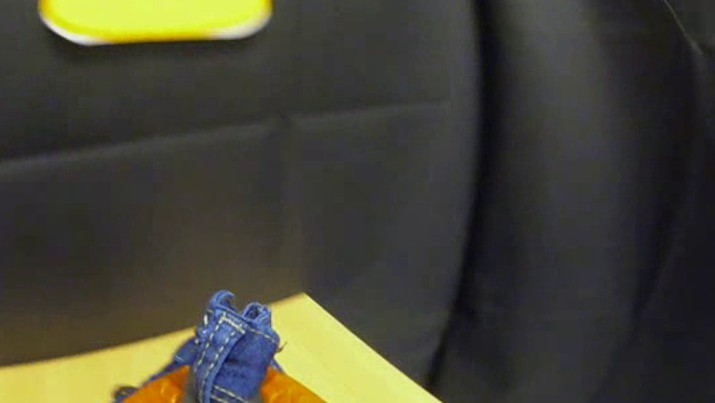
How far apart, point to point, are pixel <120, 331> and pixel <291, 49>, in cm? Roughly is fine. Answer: roughly 35 centimeters
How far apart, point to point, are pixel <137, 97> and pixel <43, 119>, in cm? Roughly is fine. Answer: roughly 8 centimeters
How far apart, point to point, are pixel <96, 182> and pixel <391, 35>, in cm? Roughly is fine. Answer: roughly 34 centimeters
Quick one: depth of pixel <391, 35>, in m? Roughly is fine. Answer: roughly 0.43 meters
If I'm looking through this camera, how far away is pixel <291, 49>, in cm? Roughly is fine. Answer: roughly 36 centimeters
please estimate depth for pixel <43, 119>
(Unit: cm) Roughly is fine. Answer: roughly 24 centimeters
